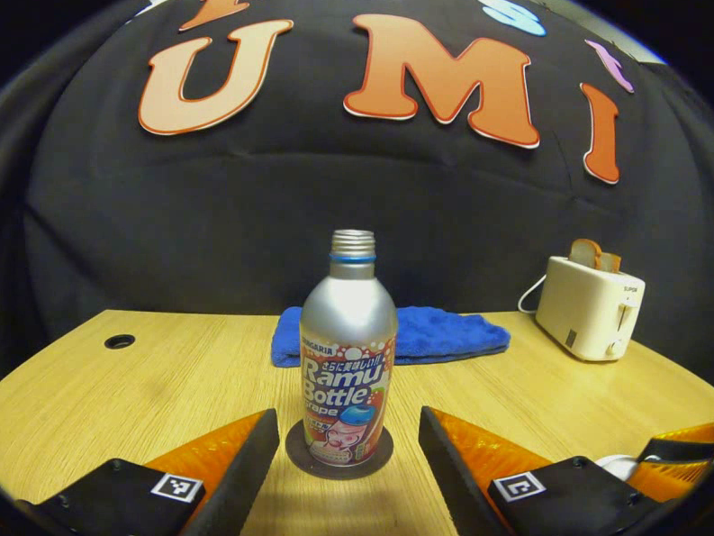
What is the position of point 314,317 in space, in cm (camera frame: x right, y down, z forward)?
(-2.1, 2.8, 13.9)

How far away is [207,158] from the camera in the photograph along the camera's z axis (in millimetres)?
364

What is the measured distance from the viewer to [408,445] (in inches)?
7.34

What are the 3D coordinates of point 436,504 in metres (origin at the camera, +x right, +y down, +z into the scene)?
(0.058, 0.176, 0.124)

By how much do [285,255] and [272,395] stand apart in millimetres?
247

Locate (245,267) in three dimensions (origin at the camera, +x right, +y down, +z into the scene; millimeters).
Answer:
(-176, -4, 431)

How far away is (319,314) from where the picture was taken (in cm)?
13.8

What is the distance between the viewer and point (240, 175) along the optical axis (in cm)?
38.1

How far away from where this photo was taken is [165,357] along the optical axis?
0.29 m

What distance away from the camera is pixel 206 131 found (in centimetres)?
34.9

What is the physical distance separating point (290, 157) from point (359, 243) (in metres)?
0.31

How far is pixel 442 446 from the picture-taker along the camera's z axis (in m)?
0.10

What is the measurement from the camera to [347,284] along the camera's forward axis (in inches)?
5.57

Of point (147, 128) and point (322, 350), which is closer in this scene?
point (322, 350)

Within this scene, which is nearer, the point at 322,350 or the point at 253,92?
the point at 322,350

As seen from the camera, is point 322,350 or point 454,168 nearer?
point 322,350

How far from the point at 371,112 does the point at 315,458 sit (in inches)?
18.40

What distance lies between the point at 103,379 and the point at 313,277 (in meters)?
0.35

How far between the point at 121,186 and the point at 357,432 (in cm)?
52.2

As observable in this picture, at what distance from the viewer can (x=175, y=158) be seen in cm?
35.4

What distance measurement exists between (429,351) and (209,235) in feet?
1.21
